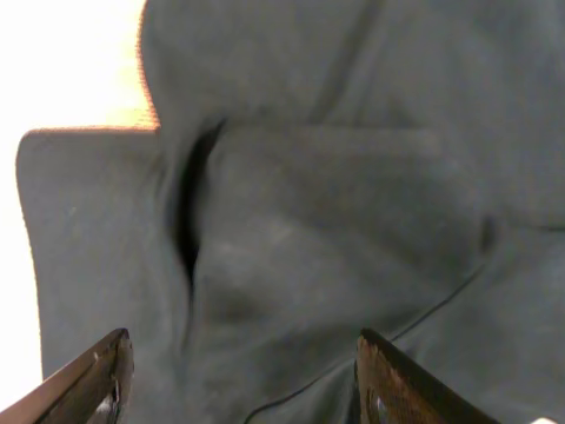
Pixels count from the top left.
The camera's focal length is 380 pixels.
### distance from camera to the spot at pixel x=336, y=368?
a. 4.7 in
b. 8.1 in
b

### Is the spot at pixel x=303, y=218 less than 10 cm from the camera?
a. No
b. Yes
a

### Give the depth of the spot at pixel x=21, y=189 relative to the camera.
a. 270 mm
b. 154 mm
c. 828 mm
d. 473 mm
b

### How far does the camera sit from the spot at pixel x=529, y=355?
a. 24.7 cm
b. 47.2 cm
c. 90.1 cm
a

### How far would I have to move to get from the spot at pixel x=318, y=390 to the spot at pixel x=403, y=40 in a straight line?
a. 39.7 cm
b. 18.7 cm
b

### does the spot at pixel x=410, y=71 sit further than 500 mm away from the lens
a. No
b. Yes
a

